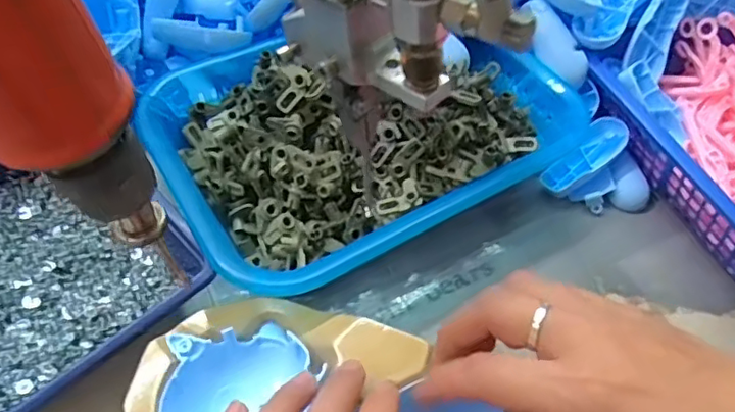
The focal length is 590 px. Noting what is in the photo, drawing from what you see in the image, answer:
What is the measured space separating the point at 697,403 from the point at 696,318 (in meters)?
0.173

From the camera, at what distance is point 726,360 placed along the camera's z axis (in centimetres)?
22.0

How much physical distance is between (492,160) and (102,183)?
9.73 inches

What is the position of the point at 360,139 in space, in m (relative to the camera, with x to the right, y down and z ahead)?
(-0.004, -0.042, 0.365)

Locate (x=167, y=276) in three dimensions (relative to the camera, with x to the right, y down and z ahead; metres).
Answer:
(-0.114, 0.040, 0.335)

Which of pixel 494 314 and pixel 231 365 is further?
pixel 231 365

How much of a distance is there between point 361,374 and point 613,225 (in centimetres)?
22.9

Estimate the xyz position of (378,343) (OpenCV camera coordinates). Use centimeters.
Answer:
(0.5, 6.7, 28.5)

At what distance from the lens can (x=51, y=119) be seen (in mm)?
121

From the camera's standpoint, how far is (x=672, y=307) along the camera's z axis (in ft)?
1.186

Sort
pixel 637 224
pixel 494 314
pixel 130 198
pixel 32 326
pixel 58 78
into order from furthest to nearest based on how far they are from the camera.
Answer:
pixel 637 224
pixel 32 326
pixel 494 314
pixel 130 198
pixel 58 78

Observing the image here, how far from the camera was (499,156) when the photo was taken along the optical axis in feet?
1.148

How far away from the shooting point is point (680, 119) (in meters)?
0.403

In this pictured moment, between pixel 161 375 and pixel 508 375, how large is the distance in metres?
0.159

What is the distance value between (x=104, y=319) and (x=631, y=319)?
266mm

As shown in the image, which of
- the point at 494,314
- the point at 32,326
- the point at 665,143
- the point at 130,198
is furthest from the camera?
the point at 665,143

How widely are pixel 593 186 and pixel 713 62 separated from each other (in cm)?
12.8

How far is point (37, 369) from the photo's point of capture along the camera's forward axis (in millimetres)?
305

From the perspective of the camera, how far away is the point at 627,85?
0.394 metres

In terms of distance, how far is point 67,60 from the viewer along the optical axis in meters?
0.117

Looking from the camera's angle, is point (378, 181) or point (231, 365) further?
point (378, 181)

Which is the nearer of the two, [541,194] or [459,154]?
[459,154]

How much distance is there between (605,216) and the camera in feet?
1.321
